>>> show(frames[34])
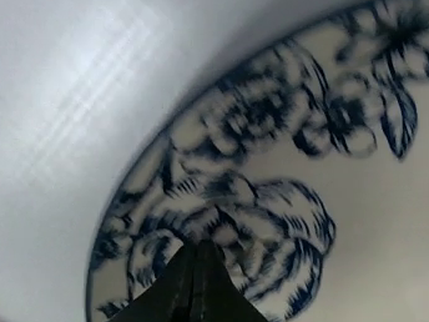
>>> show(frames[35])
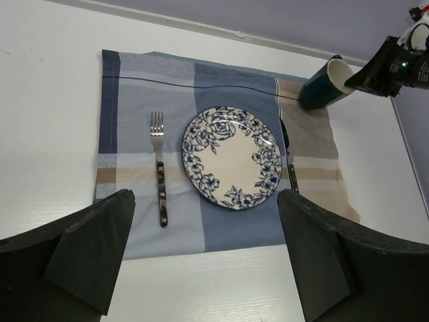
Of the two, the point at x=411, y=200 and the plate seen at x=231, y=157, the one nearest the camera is the plate seen at x=231, y=157.
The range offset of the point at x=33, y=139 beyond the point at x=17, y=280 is 0.36 meters.
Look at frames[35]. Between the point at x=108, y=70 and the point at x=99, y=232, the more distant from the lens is the point at x=108, y=70.
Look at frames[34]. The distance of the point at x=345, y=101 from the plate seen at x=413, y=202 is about 0.04 meters.
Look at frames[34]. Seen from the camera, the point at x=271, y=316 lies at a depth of 0.15 meters.
